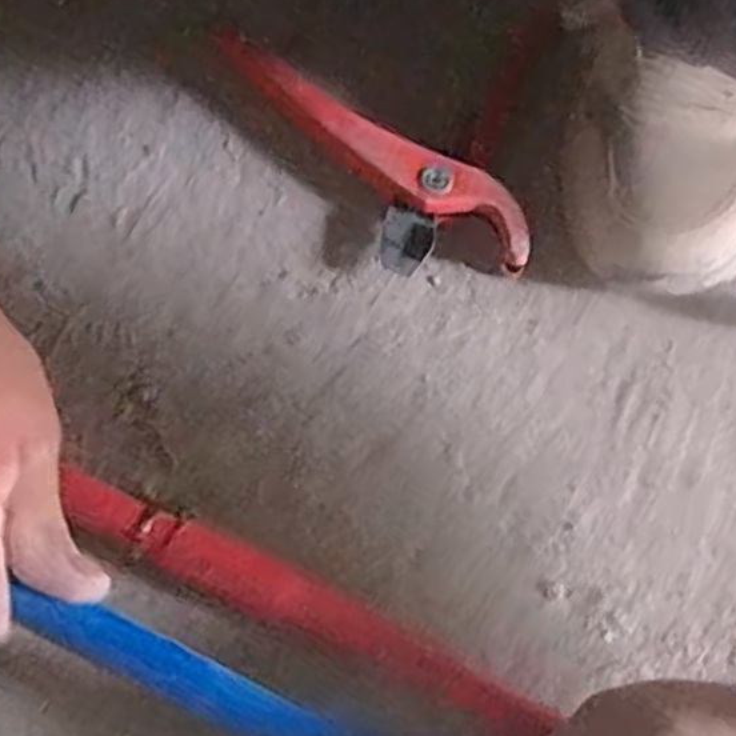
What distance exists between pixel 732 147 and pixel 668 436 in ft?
0.47

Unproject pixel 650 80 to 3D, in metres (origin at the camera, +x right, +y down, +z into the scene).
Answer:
(0.137, -0.140, 0.436)

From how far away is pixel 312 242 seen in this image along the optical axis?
45.8 cm

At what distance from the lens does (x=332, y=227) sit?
461mm

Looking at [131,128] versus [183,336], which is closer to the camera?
[183,336]

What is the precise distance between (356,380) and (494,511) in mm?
88

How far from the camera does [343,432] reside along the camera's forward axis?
0.41 meters

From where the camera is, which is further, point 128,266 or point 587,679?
point 128,266

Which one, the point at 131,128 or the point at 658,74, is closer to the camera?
the point at 658,74

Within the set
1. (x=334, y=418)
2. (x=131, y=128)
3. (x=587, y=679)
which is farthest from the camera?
(x=131, y=128)

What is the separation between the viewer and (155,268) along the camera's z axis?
1.472 feet

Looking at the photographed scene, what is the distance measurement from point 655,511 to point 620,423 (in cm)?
4.4

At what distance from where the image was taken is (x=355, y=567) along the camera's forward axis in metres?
0.39

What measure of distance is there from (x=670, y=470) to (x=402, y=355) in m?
0.14

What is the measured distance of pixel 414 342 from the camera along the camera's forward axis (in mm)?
437

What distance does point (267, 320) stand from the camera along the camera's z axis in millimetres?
439

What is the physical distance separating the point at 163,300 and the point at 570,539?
224 millimetres

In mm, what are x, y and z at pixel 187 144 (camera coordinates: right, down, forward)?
(-98, -122, 482)

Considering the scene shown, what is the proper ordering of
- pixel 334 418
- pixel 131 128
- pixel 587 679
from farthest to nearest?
pixel 131 128, pixel 334 418, pixel 587 679

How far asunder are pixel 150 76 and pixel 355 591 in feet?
1.00

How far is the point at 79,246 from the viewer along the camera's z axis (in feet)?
1.48

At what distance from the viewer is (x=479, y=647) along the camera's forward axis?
0.38m

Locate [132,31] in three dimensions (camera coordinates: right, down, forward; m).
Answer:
(-0.134, -0.191, 0.501)
